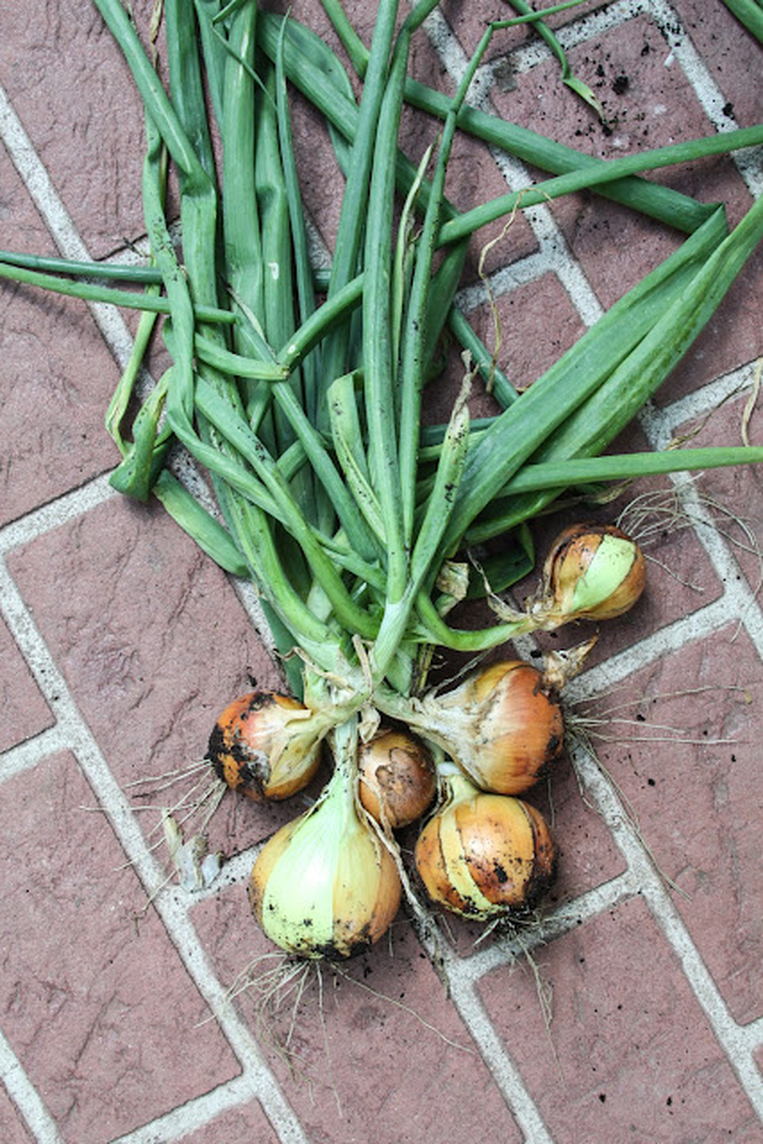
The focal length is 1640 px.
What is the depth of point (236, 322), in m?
0.822
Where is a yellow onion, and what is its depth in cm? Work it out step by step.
Location: (326, 878)
Opposite edges: (311, 957), (347, 757)
Size in the image = sqrt((347 - 311)^2 + (957 - 757)^2) = 203 px
Actual size ≈ 10.1 cm
Depth = focal length * actual size / size in the image = 1640 * 10.1 / 203 = 81.6 cm
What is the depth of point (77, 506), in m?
0.889
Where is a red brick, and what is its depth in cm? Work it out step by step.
Location: (147, 646)
Opposite edges: (79, 517), (251, 842)
Size in the image = sqrt((251 - 79)^2 + (842 - 517)^2) = 368 px
Actual size ≈ 19.8 cm
Depth = focal length * actual size / size in the image = 1640 * 19.8 / 368 = 88.2 cm
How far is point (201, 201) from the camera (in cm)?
83.6
